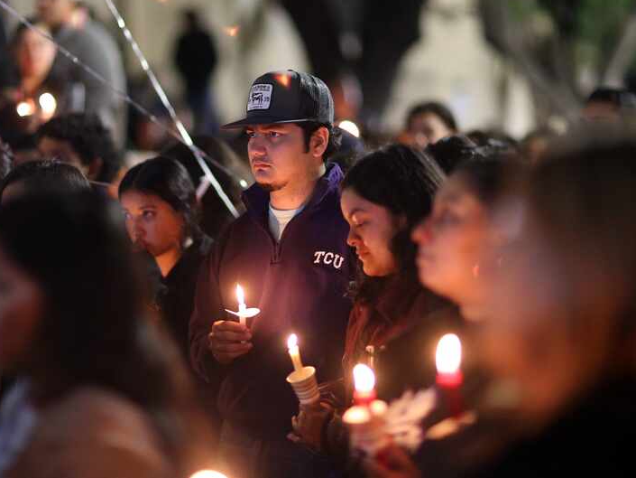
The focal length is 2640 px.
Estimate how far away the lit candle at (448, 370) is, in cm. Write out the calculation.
Opposite edges: (448, 333), (449, 417)
Real size ≈ 19.0 cm
Apparent size = √((449 − 448)² + (417 − 333)²) = 84 px
Distance = focal length × real size ÷ apparent size = 2640 × 19.0 ÷ 84 = 597.1 cm
